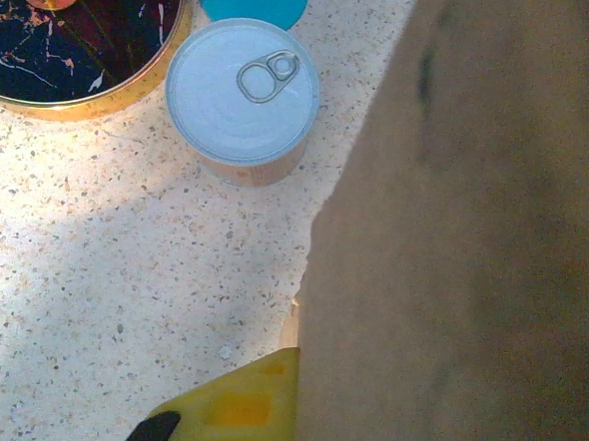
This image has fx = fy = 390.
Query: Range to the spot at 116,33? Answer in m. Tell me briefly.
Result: The spot at 116,33 sits 0.233 m from the camera.
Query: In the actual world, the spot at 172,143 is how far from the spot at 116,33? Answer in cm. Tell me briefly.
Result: The distance from the spot at 172,143 to the spot at 116,33 is 7.0 cm.
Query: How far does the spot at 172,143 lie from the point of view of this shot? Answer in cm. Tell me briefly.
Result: The depth of the spot at 172,143 is 24.8 cm.
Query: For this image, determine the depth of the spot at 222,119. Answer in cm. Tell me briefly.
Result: From the lens, the spot at 222,119 is about 19.0 cm away.
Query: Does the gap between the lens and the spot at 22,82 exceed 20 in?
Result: No.
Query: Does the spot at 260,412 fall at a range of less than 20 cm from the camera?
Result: Yes.
